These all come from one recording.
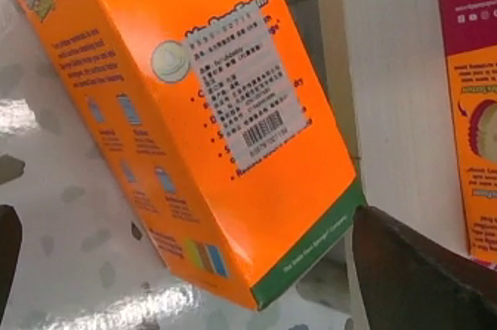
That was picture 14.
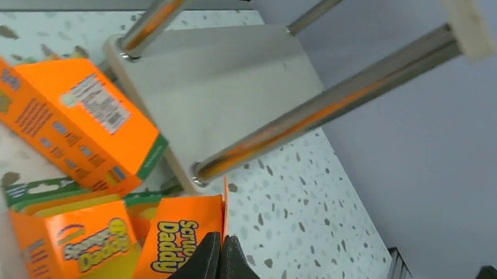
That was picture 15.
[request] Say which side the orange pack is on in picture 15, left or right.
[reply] left
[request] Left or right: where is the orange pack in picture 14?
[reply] left
